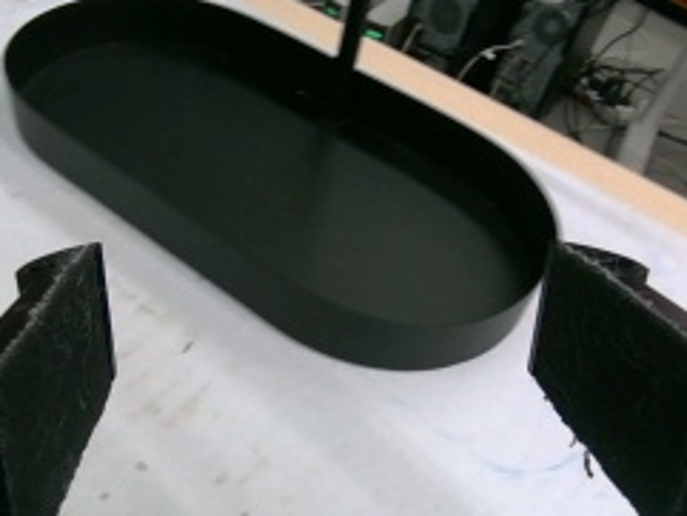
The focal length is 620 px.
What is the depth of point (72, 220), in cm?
27.9
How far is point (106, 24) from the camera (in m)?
0.37
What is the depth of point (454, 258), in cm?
29.0
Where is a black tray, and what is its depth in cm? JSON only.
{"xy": [354, 215], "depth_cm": 30.2}
